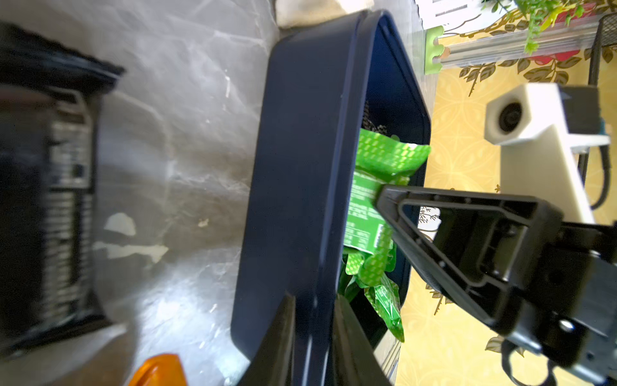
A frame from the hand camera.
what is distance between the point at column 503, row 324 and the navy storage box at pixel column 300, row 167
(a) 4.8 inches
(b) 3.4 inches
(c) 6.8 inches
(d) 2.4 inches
a
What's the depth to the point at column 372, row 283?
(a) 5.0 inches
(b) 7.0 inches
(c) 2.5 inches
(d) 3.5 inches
b
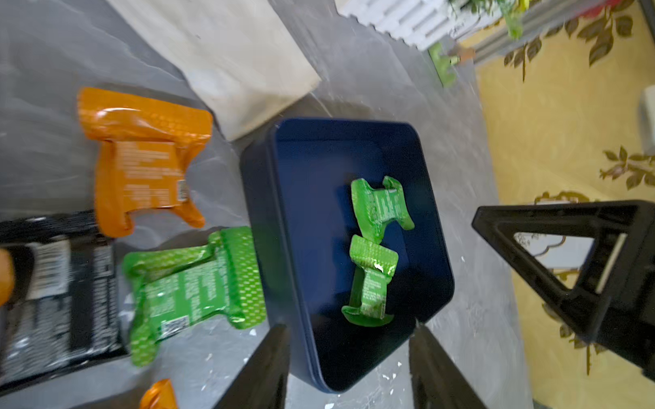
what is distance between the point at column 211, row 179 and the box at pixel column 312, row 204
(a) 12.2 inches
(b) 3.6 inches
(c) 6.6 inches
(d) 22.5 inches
b
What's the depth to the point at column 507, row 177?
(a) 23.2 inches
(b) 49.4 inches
a
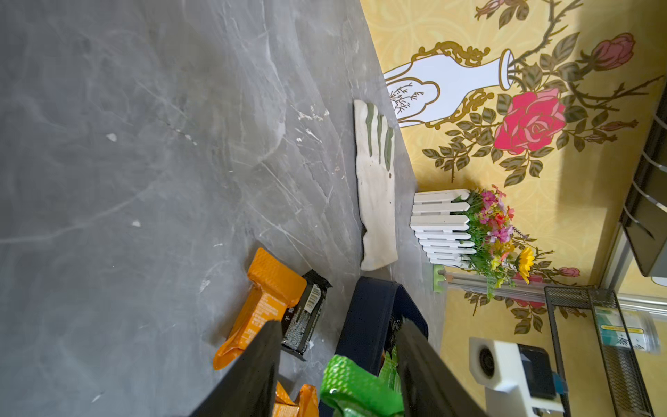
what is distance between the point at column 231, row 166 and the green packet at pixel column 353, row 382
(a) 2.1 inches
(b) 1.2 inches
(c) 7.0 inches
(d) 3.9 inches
c
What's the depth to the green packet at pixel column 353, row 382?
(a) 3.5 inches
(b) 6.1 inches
b
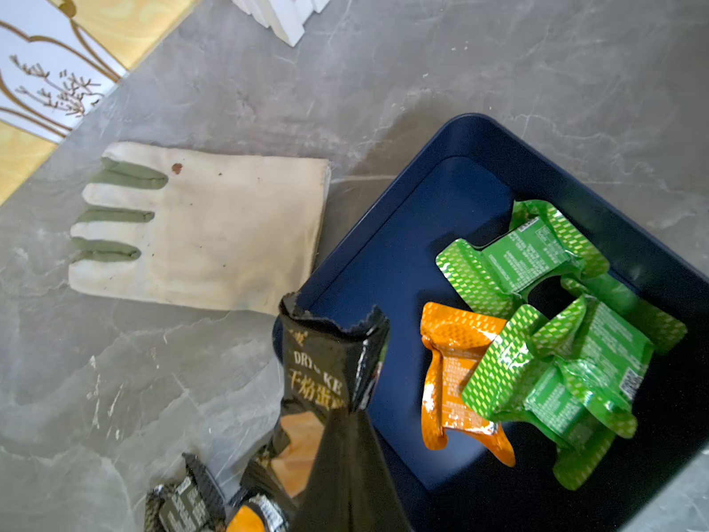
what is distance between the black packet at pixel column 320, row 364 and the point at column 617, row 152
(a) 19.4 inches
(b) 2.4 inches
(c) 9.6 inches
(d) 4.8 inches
c
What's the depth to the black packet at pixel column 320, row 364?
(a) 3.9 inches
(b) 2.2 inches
a
